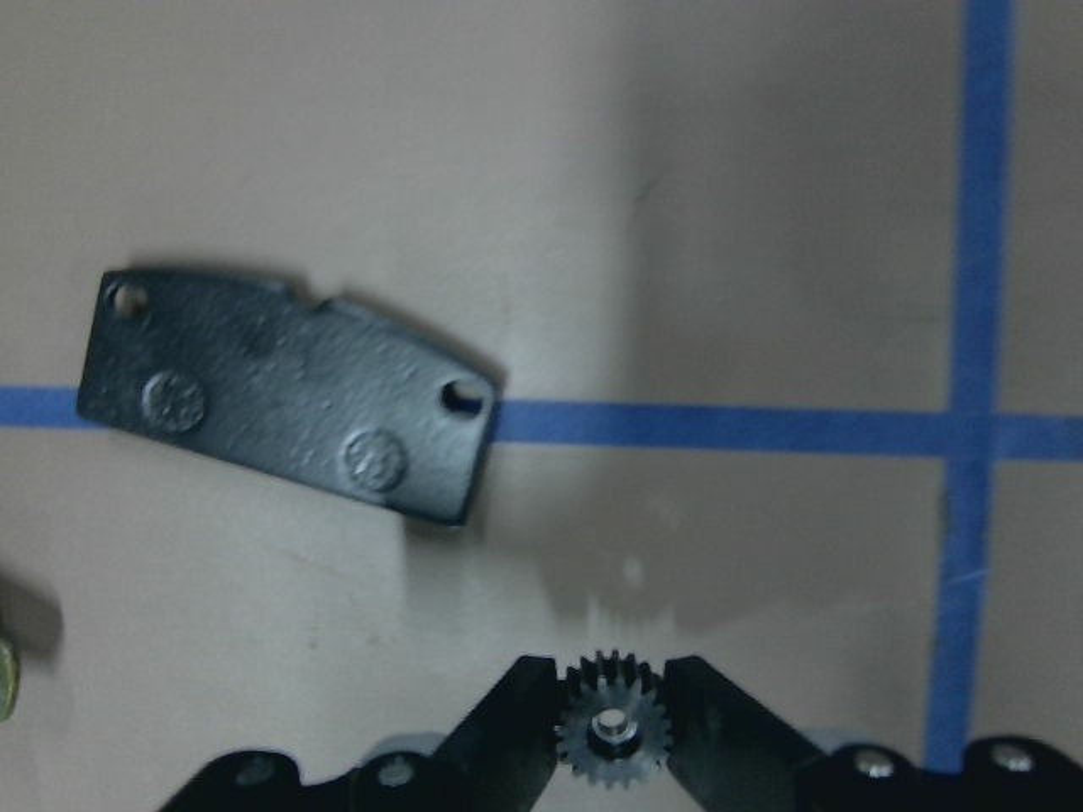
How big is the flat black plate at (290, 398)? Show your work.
Actual size ≈ 9.0 cm
Edge pixels: (93, 322), (491, 439)
Apparent size = √((491 - 93)² + (439 - 322)²) = 415 px
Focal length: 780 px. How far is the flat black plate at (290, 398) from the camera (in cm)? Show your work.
Distance from the camera = focal length · actual size / apparent size = 780 · 9.0 / 415 = 16.9 cm
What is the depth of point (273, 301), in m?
0.166
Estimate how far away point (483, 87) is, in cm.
16.7
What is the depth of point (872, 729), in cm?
18.3
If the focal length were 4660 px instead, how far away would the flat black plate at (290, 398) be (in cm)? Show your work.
Distance from the camera = focal length · actual size / apparent size = 4660 · 9.0 / 415 = 101.1 cm
